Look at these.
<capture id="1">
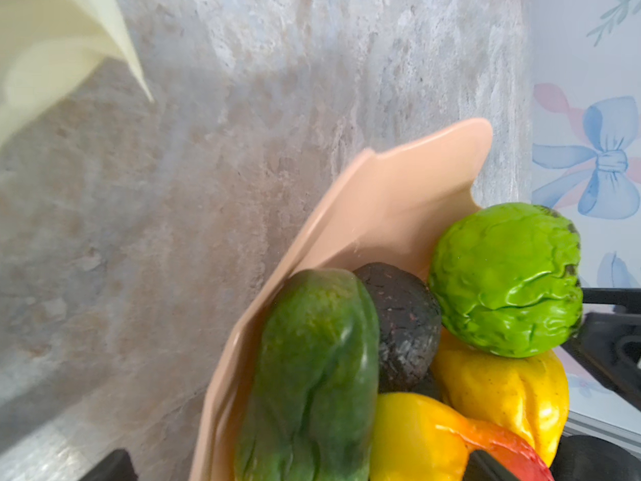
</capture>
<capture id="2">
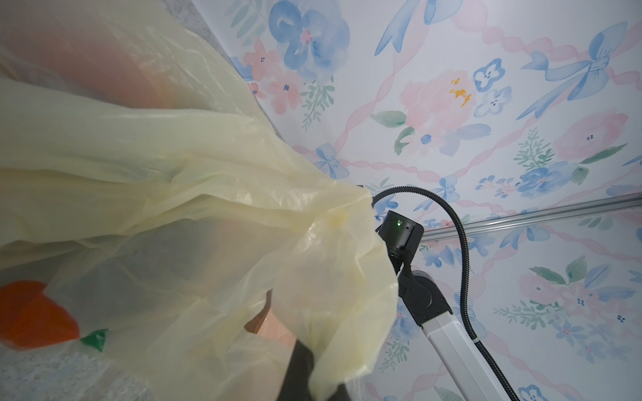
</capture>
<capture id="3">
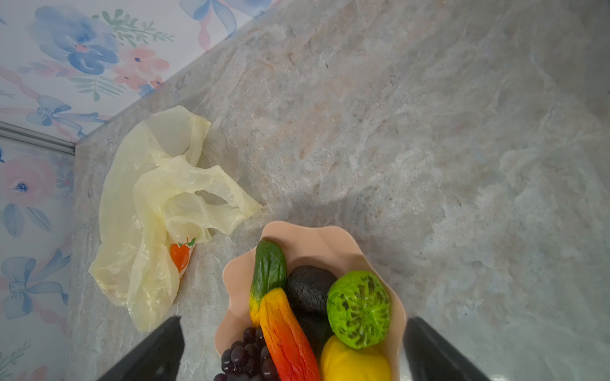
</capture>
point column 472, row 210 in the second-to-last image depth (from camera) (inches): 33.1
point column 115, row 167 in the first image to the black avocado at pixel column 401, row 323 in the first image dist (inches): 4.3
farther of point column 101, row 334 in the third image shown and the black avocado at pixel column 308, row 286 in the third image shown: point column 101, row 334 in the third image shown
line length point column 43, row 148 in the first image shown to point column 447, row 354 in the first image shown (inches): 6.6
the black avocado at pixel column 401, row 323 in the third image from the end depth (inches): 5.1
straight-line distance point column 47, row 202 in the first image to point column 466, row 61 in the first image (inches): 11.6
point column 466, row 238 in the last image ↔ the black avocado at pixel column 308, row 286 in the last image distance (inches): 7.9
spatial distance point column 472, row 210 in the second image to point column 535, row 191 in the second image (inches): 7.3
